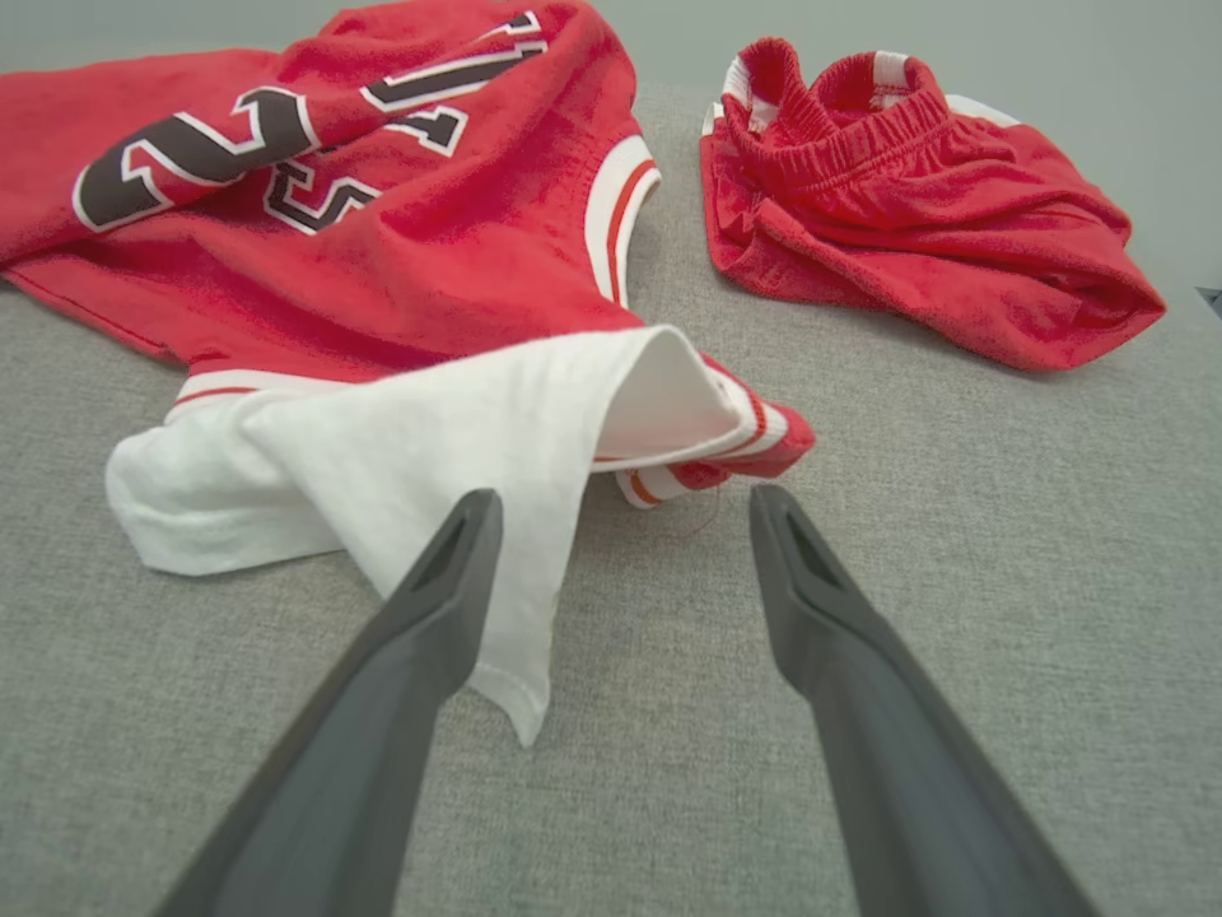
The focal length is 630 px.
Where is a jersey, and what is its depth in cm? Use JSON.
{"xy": [892, 201], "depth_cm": 21.3}
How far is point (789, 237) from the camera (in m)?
0.208
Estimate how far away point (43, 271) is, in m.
0.199
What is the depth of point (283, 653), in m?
0.147
